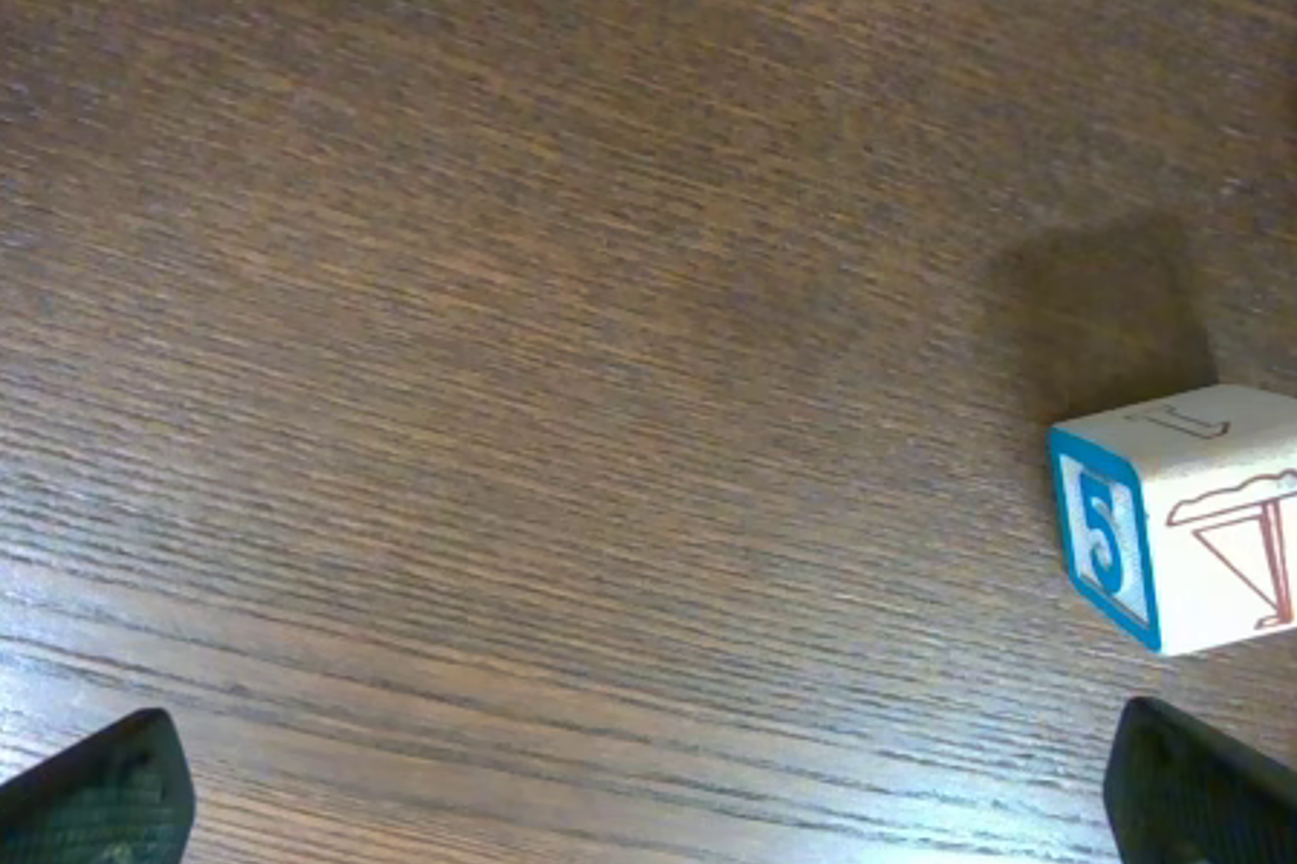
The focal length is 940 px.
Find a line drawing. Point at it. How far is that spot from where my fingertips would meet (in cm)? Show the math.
Where the fingertips would meet: at (646, 755), depth ≈ 9.5 cm
Line drawing: at (1234, 507), depth ≈ 12.9 cm
Forward = object depth - fingertip depth = 12.9 - 9.5 = 3.4 cm
Right of the fingertips ≈ 8.1 cm
Down from the fingertips ≈ -2.2 cm
Straight-line distance = sqrt(forward^2 + right^2 + down^2) = sqrt(3.4^2 + 8.1^2 + (-2.2)^2) = 9.1 cm
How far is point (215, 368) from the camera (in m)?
0.153
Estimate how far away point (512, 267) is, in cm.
15.1
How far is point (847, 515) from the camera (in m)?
0.160
